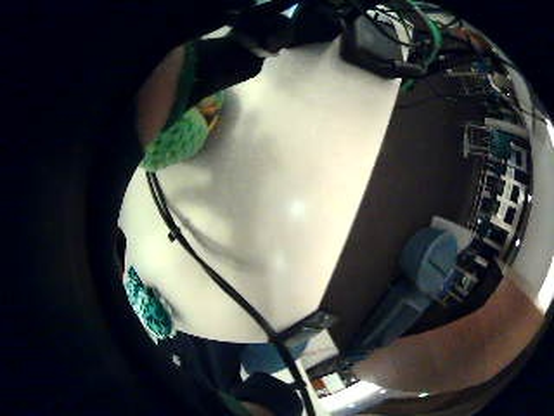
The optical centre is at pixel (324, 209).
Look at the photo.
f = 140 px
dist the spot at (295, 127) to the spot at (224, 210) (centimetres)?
around 8.6 cm
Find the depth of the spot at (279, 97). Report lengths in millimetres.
around 84 mm
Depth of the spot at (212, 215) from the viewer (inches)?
around 3.6 in
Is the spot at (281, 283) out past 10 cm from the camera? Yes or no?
yes
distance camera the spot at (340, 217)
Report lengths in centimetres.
around 13.5 cm
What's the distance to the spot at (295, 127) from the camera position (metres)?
around 0.097 m
